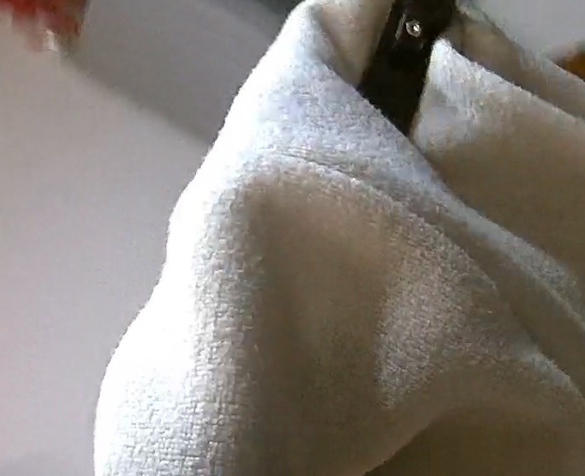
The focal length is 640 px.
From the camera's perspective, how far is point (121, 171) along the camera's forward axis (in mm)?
1664

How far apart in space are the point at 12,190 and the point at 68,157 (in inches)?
6.98

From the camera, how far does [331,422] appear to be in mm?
116

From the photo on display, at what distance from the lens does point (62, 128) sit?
5.363 feet

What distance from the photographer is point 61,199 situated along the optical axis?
1559 mm

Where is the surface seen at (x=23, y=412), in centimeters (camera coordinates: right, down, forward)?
(-60.5, 38.6, 132.7)

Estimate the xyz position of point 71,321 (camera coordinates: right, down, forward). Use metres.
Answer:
(-0.521, 0.190, 1.456)

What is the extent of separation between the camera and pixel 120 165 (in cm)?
166.9

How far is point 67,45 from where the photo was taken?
5.562 feet

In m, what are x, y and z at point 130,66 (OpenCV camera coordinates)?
(-0.421, -0.476, 1.677)

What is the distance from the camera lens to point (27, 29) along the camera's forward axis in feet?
5.54

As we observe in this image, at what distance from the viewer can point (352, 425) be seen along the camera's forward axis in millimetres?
116

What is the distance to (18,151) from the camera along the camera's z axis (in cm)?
155.6
